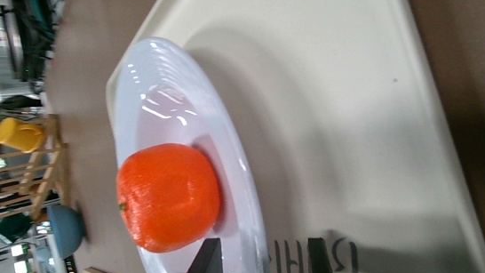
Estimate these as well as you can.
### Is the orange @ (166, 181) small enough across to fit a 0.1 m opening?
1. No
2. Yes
2. Yes

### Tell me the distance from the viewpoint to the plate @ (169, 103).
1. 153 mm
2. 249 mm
2. 249 mm

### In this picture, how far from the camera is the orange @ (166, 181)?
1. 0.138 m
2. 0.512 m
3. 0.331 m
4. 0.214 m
4. 0.214 m

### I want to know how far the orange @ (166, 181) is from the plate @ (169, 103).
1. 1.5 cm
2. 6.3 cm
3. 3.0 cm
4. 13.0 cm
2. 6.3 cm

